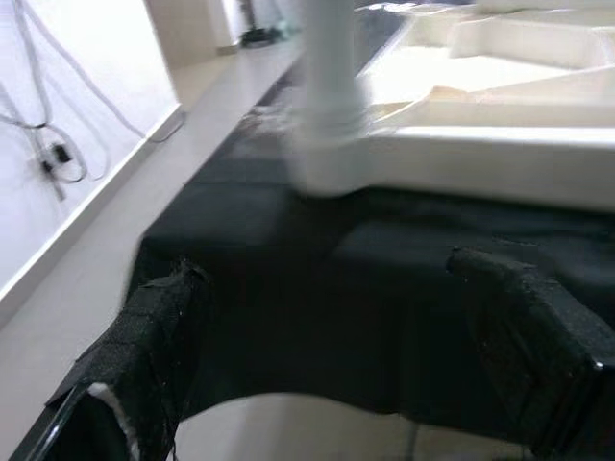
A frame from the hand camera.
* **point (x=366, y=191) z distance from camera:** 10 inches.
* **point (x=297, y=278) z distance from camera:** 9 inches.
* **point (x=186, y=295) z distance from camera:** 3 inches.
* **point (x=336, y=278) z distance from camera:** 9 inches.
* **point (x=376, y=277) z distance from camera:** 8 inches.
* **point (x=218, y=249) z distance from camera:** 9 inches.
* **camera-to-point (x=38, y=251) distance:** 46 inches.
